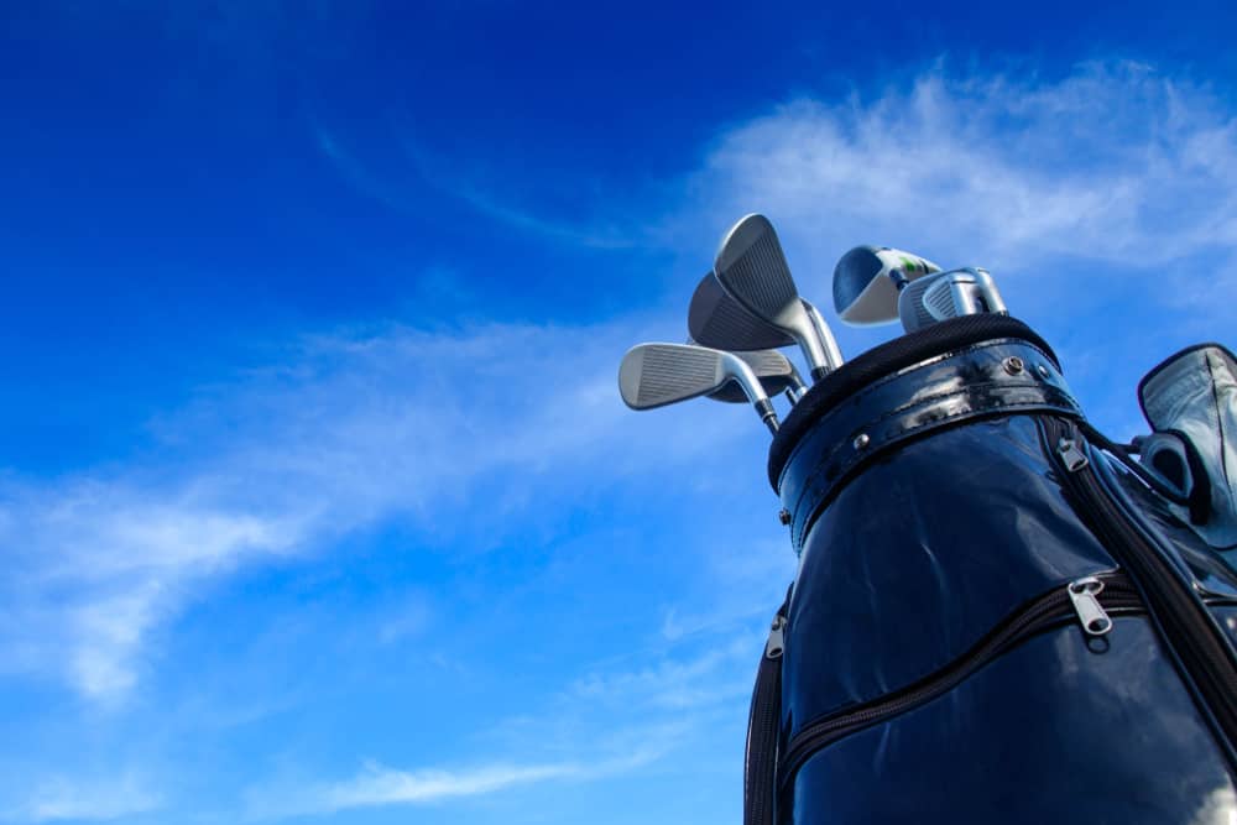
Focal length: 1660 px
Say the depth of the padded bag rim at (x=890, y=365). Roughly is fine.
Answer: I'd estimate 4 feet.
